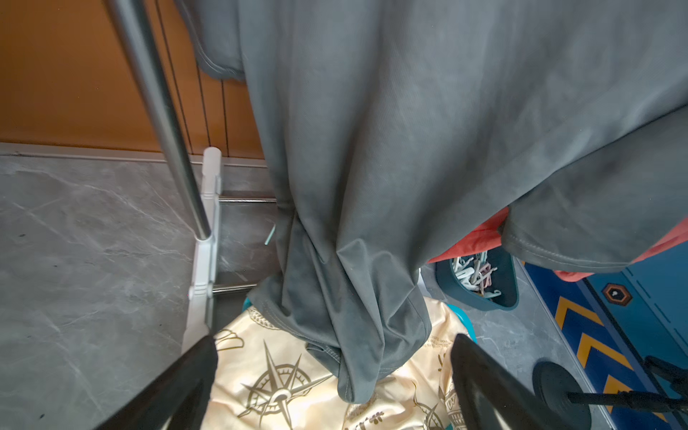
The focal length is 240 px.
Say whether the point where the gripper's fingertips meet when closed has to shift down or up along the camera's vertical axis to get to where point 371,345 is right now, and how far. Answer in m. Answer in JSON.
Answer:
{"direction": "down", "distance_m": 0.108}

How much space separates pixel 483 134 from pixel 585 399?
0.579 m

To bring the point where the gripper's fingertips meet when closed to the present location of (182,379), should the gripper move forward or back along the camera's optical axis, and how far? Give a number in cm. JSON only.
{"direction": "back", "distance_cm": 2.2}

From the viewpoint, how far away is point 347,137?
0.277m

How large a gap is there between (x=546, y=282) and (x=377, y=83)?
756 mm

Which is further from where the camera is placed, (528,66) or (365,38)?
(365,38)

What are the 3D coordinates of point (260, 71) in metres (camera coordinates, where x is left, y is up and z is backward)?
(0.082, 0.141, -0.258)

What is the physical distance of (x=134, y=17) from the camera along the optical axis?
151mm

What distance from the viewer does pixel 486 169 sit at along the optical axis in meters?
0.192

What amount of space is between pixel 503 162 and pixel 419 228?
0.120 meters

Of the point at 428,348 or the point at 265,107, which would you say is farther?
the point at 428,348

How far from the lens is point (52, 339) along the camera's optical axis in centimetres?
31.3

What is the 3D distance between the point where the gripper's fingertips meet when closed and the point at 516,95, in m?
0.185

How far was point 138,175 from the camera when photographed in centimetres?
45.9

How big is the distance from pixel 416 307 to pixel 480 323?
0.263 meters

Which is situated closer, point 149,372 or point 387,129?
point 387,129

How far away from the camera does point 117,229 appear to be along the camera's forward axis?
1.317 ft

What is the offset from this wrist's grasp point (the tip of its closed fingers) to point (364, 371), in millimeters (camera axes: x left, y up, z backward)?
(-34, -129, -193)

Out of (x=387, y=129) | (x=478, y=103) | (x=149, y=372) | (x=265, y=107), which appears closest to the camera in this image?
(x=478, y=103)

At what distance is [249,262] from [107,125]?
0.356 metres

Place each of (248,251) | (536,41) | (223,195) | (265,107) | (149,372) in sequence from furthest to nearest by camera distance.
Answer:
(223,195) > (248,251) > (149,372) > (265,107) > (536,41)

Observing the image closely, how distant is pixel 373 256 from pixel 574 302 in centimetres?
64.0

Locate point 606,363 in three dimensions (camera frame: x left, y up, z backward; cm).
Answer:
(-62.1, -32.8, -55.2)

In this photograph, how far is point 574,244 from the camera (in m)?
0.187

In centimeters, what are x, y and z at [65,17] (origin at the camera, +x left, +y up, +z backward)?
(35.6, 23.9, -31.5)

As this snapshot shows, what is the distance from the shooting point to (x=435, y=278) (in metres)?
0.541

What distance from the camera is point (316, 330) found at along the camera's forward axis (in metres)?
0.286
